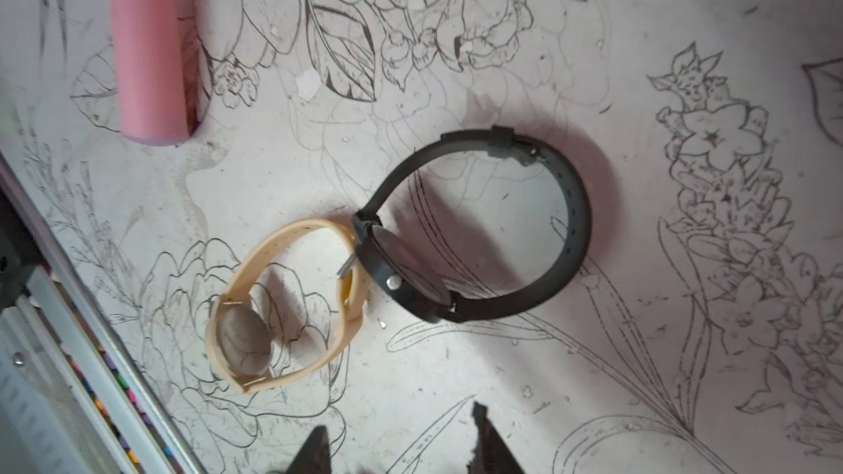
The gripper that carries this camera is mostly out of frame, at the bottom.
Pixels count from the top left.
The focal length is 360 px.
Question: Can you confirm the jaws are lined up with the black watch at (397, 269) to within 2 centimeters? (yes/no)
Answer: No

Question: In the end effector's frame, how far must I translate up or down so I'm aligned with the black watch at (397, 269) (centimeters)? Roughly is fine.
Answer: up by 3

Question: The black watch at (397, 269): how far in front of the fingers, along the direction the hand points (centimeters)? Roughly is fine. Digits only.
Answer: 3

